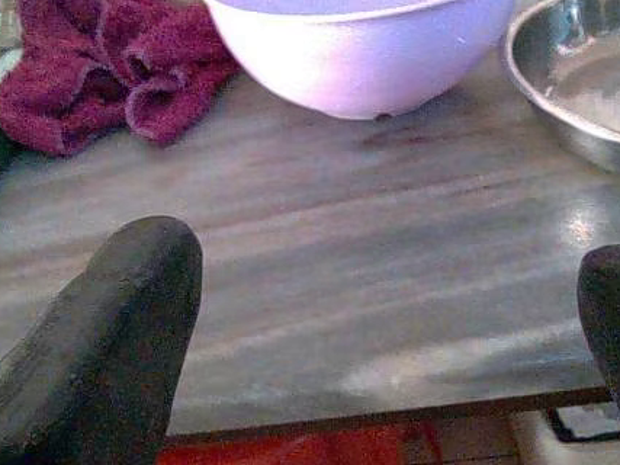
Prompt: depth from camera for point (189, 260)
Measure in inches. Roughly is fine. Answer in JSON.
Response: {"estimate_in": 4}

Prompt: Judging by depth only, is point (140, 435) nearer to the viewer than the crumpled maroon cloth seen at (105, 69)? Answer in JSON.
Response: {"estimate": true}

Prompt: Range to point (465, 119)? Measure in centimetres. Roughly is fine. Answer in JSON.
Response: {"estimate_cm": 24}

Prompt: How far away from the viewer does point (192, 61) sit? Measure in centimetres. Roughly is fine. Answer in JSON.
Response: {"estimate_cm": 28}

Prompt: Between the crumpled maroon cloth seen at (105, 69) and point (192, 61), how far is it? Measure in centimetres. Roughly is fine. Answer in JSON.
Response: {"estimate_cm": 4}

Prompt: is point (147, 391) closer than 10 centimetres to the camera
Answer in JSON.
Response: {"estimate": true}

